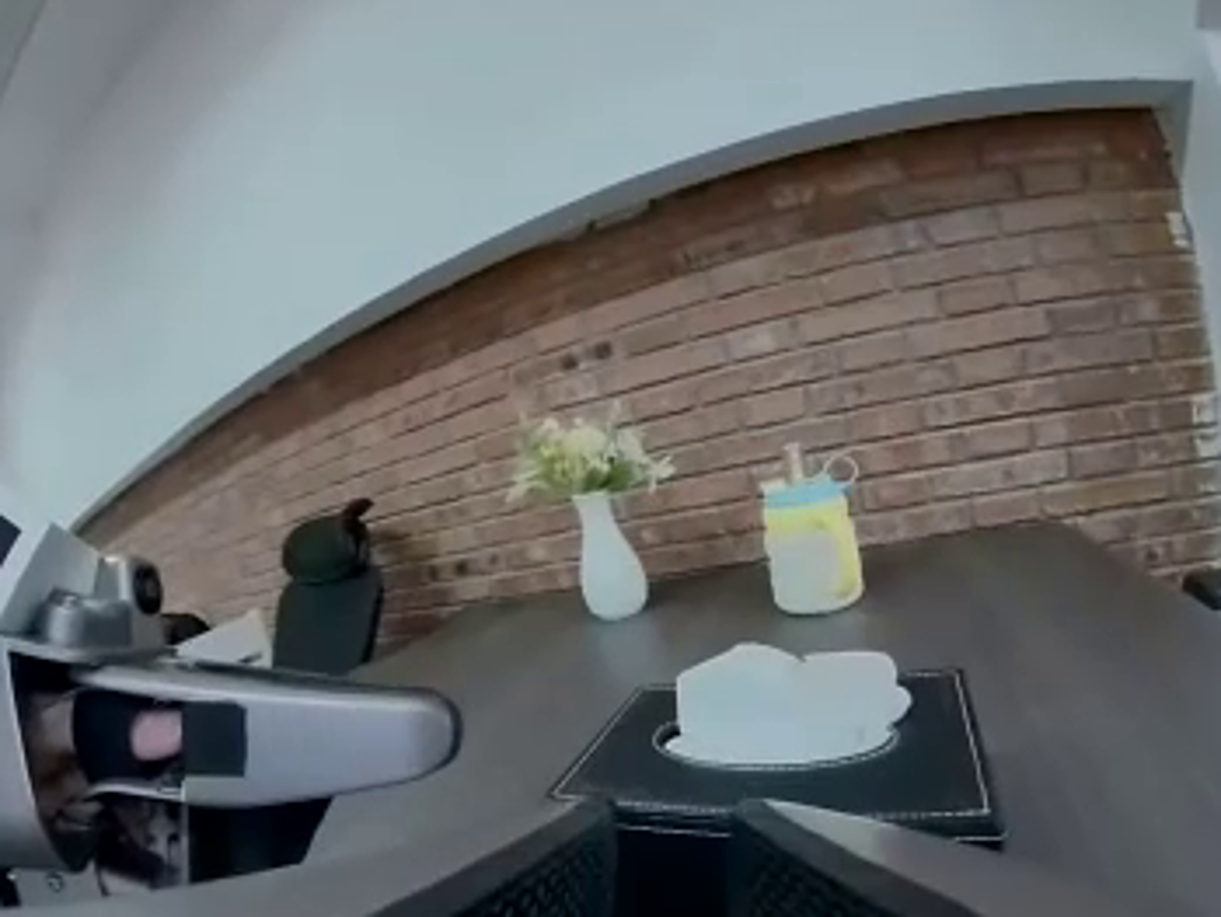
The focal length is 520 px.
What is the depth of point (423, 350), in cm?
100.7
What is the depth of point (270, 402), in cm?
115.2
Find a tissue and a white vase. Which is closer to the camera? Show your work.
Tissue: pixel (748, 706), depth ~ 26.7 cm
White vase: pixel (615, 587), depth ~ 79.9 cm
Comparison: 26.7 < 79.9
Closer: tissue
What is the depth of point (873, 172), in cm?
73.5
